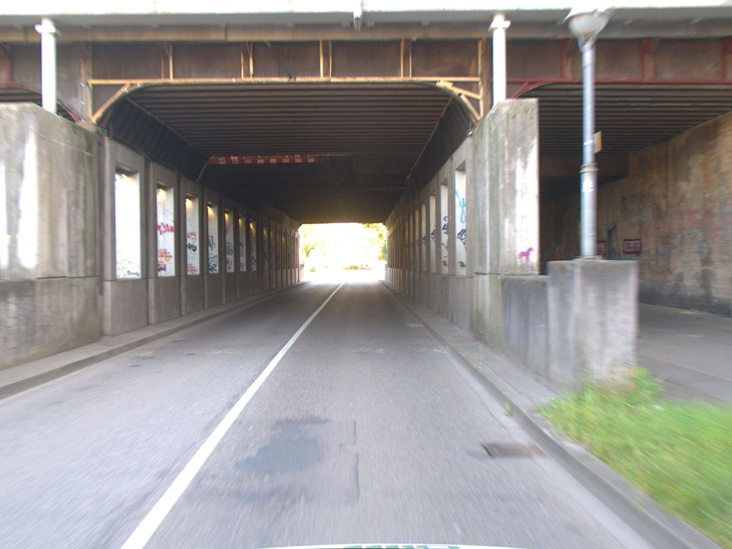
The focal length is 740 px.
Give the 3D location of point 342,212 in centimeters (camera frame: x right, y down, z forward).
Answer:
(-155, -385, 4861)

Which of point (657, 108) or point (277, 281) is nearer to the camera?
point (657, 108)

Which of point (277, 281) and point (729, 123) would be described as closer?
point (729, 123)

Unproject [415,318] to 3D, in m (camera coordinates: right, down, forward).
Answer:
(1.38, 1.18, 20.82)

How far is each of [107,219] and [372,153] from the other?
422 inches

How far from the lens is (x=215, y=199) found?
25.7 metres

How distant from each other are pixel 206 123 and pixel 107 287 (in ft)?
16.9

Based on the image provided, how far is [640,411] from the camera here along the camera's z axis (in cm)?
573

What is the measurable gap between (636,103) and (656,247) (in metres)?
6.37

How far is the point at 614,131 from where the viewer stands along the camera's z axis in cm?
1992

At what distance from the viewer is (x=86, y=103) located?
1431cm

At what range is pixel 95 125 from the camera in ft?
47.1

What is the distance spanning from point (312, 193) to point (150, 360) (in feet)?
73.5

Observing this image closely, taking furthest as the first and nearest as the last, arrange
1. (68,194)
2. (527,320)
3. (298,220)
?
(298,220), (68,194), (527,320)

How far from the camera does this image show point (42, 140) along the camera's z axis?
11.6 meters

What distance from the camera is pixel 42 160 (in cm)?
1158

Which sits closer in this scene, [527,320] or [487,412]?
[487,412]

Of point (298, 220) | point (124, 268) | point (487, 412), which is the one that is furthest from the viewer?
point (298, 220)

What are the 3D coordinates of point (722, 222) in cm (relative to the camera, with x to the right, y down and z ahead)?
(848, -119, 1762)

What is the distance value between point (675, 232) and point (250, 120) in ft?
38.6

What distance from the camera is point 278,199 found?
3624 cm

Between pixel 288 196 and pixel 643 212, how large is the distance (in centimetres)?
1775

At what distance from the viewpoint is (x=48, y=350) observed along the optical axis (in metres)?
11.7
